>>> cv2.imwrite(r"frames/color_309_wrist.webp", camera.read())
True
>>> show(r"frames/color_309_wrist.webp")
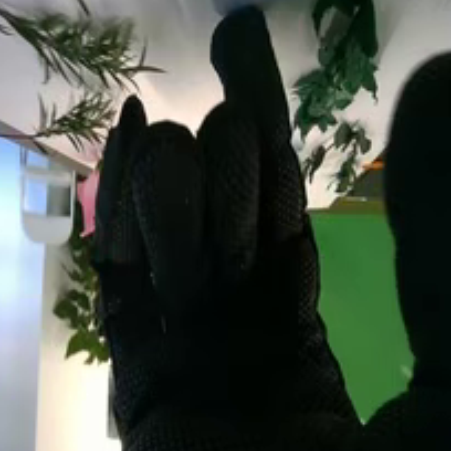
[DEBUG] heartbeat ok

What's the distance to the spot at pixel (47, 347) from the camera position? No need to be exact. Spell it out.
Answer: two hundred sixty-one centimetres
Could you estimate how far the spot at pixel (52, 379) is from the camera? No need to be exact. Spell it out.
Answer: two hundred sixty-five centimetres
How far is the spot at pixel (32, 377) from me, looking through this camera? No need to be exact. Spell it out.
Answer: two hundred fifty-four centimetres
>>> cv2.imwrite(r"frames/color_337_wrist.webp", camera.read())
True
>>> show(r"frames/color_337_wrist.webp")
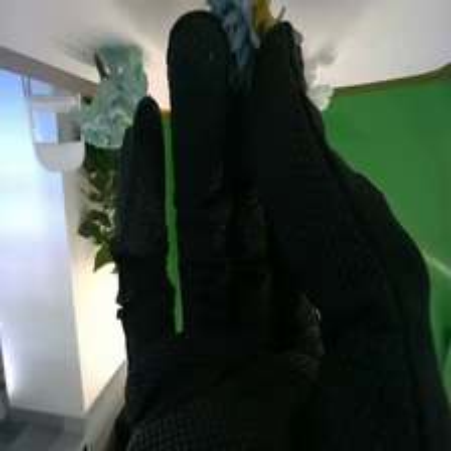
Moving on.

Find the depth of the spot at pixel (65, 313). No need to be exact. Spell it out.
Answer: two hundred fifty-eight centimetres
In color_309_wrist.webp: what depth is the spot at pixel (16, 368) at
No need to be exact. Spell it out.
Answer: two hundred fifty-five centimetres
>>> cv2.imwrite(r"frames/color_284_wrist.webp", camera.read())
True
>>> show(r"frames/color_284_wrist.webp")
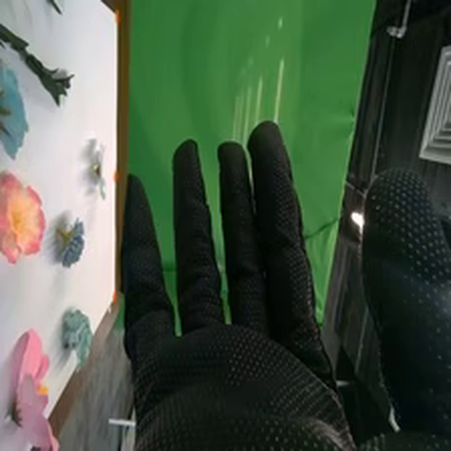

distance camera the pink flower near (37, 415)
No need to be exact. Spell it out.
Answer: twenty-two centimetres
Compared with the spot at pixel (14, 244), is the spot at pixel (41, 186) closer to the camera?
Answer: no
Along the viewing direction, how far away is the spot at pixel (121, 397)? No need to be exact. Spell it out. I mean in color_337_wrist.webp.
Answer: three hundred twenty-four centimetres
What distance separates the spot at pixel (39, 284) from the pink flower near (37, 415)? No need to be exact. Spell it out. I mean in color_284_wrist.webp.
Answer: eight centimetres
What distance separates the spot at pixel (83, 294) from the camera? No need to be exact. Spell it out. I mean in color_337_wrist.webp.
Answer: two hundred sixty-six centimetres
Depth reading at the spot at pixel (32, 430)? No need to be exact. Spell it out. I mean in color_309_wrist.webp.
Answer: two hundred fifty-one centimetres
